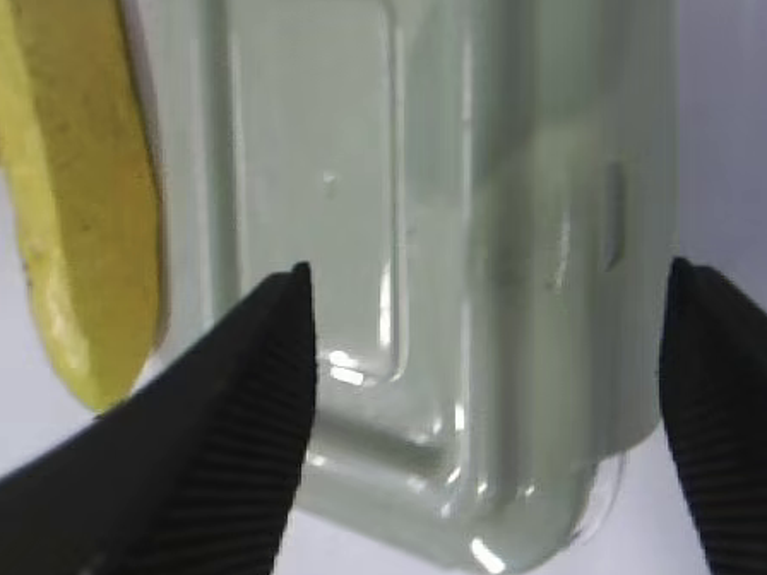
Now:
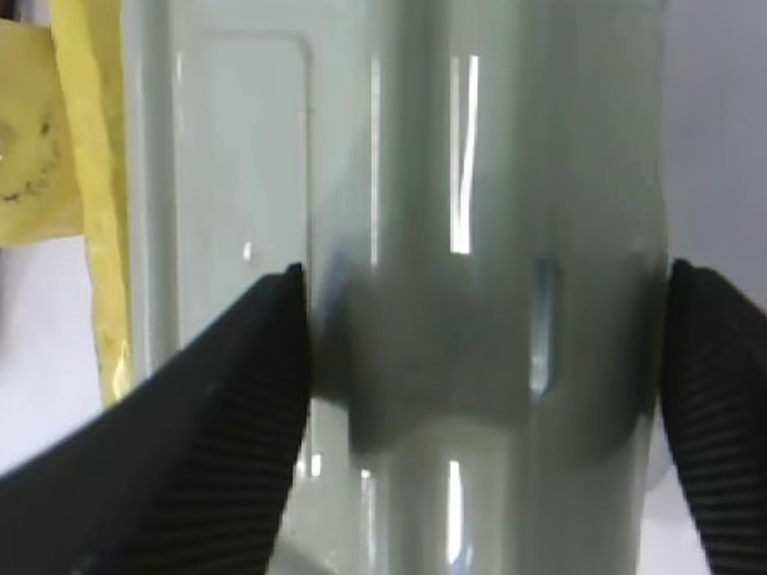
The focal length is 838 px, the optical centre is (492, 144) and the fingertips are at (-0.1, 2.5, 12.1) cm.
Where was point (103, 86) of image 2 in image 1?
[16, 18]
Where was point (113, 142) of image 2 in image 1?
[34, 70]
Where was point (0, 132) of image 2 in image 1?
out of view
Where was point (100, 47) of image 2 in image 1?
out of view
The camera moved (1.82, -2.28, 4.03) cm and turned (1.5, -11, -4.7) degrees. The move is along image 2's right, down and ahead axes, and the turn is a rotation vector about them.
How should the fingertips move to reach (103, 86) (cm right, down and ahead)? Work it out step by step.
In image 1: (16, 18)
Lens distortion: small
With the camera's turn undone = (16, 18) rotated by (-1.5, 11, 4.7) degrees = (221, 21)
Disparity in x = 221 − 103 = 118 px
Pixels from centre = 221 − 492 = -271 px
Depth = (focal length × move right − pixels from centre × move ahead) ÷ disparity = (838 × 1.82 − (-271) × 4.03) ÷ 118 = (1525.16 − (-1092.13)) ÷ 118 = 2617.29 ÷ 118 = 22.2 cm
Right of the camera = (x − centre x) × depth ÷ focal length = (103 − 492) × 22.2 ÷ 838 = -10.3 cm
Down from the camera = (y − centre y) × depth ÷ focal length = (86 − 144) × 22.2 ÷ 838 = -1.5 cm
Offset = (right, down, depth) − fingertips = (-10.3, -1.5, 22.2) − (-0.1, 2.5, 12.1) = (-10.2, -4.0, 10.1) cm
Would the fingertips close on that exact spot? no
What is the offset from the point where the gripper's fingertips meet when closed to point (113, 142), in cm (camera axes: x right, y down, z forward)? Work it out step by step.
In image 1: (34, 70)
Lens distortion: small
With the camera's turn undone = (34, 70) rotated by (-1.5, 11, 4.7) degrees = (232, 69)
Disparity in x = 232 − 113 = 119 px
Pixels from centre = 232 − 492 = -260 px
Depth = (focal length × move right − pixels from centre × move ahead) ÷ disparity = (838 × 1.82 − (-260) × 4.03) ÷ 119 = (1525.16 − (-1047.8)) ÷ 119 = 2572.96 ÷ 119 = 21.6 cm
Right of the camera = (x − centre x) × depth ÷ focal length = (113 − 492) × 21.6 ÷ 838 = -9.8 cm
Down from the camera = (y − centre y) × depth ÷ focal length = (142 − 144) × 21.6 ÷ 838 = -0.1 cm
Offset = (right, down, depth) − fingertips = (-9.8, -0.1, 21.6) − (-0.1, 2.5, 12.1) = (-9.7, -2.6, 9.5) cm
Would the fingertips close on that exact spot? no
